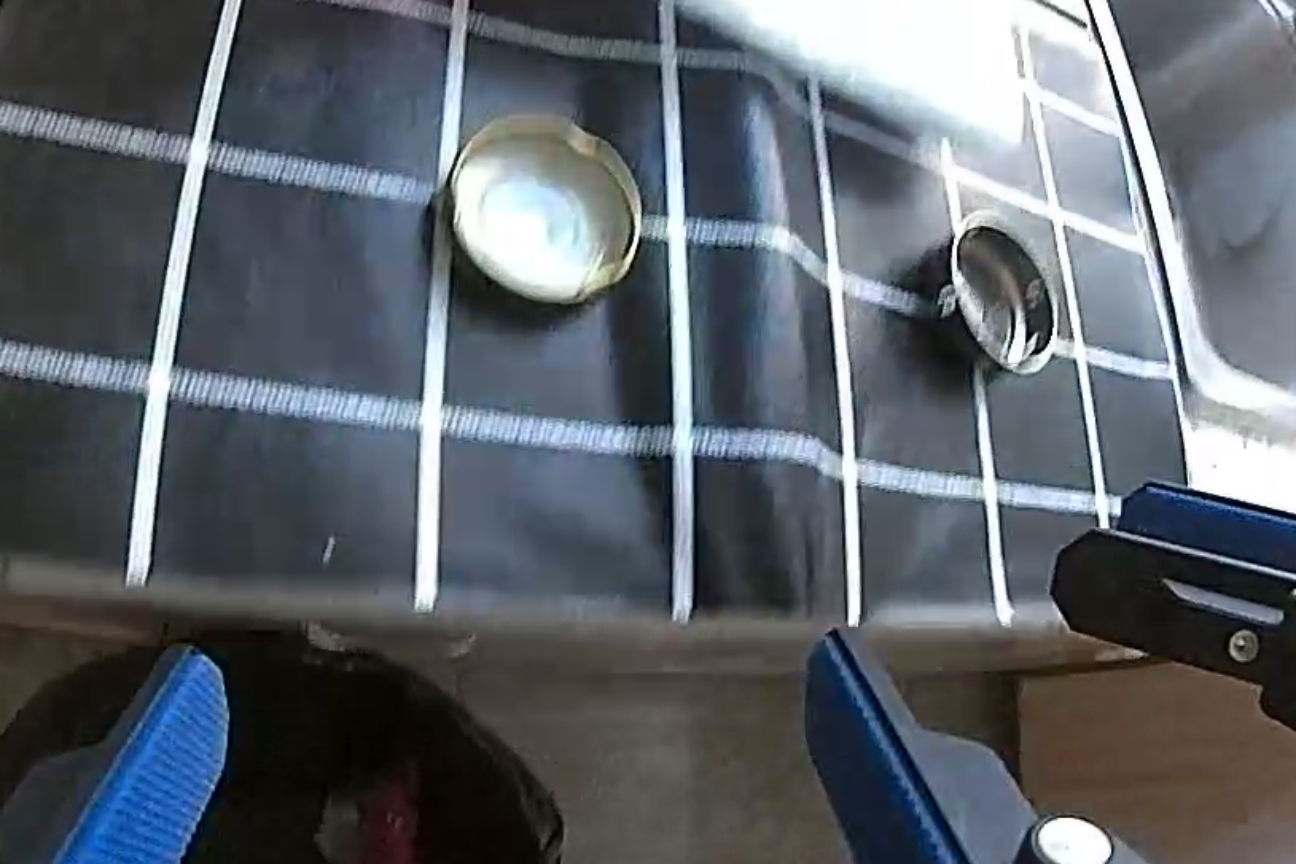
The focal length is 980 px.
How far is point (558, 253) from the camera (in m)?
0.20
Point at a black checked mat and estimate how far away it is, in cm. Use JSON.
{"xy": [281, 237], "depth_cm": 18.4}
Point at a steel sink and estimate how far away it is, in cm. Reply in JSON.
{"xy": [1250, 142], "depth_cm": 57.4}
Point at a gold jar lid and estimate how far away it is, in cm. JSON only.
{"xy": [543, 207], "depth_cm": 20.6}
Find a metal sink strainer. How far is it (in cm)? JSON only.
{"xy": [1000, 288], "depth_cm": 25.0}
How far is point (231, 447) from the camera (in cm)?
17.0
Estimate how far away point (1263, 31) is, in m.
0.53
